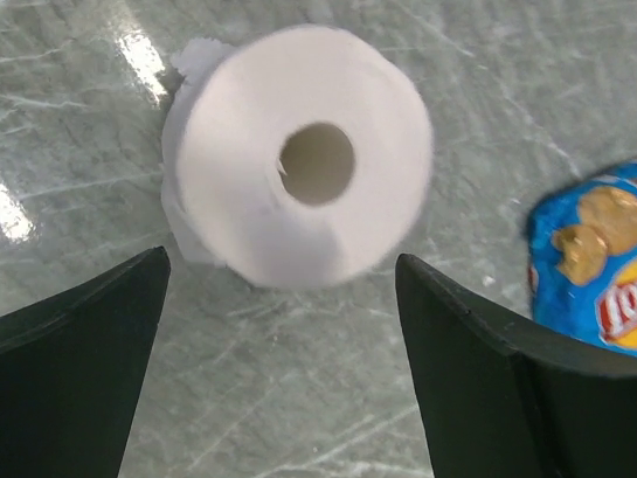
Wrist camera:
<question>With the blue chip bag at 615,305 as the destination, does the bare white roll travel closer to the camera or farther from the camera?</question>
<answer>farther</answer>
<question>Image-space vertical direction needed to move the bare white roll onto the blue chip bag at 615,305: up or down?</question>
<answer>down</answer>
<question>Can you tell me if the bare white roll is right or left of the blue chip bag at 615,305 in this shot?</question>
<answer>left</answer>
